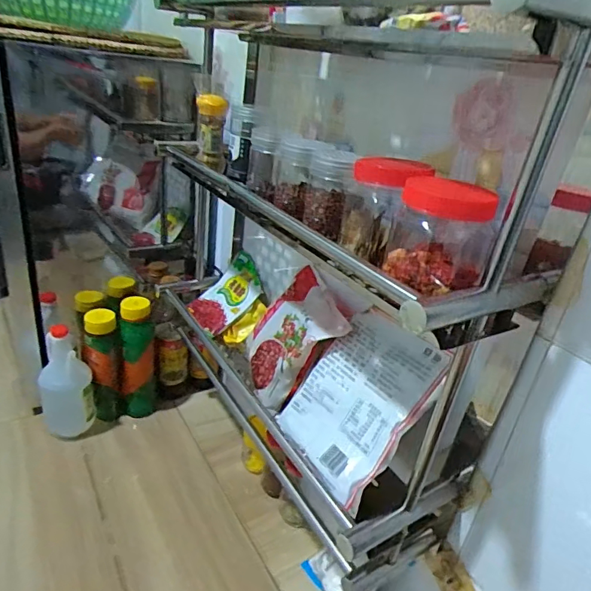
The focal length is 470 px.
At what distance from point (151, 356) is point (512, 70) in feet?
2.50

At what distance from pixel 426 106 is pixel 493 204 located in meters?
0.18

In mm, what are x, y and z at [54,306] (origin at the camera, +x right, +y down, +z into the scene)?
(-456, 21, 887)

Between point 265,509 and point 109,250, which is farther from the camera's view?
point 109,250

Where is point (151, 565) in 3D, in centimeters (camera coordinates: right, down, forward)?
(-21.0, 39.3, 68.1)

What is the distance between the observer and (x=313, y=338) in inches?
22.57

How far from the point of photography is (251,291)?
2.568 feet

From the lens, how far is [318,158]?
452 mm

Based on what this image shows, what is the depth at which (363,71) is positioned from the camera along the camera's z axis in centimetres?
53.6

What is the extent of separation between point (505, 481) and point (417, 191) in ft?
1.01

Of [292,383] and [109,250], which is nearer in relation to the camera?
[292,383]

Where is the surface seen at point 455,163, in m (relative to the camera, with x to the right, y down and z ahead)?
(0.155, -0.128, 0.454)

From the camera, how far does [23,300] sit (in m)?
0.90

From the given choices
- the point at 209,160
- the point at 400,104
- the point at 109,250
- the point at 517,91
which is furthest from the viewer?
the point at 109,250

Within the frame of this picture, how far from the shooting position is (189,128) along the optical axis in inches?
35.66

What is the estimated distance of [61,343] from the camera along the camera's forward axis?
31.31 inches

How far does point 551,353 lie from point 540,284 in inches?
2.40

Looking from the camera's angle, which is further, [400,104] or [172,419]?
[172,419]

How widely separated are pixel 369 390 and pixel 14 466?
28.44 inches

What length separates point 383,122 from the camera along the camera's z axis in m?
0.53

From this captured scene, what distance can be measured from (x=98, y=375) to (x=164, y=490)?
0.809 ft

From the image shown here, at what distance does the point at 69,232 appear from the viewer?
1079mm

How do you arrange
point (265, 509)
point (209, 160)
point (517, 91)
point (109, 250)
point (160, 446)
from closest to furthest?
point (517, 91) < point (209, 160) < point (265, 509) < point (160, 446) < point (109, 250)
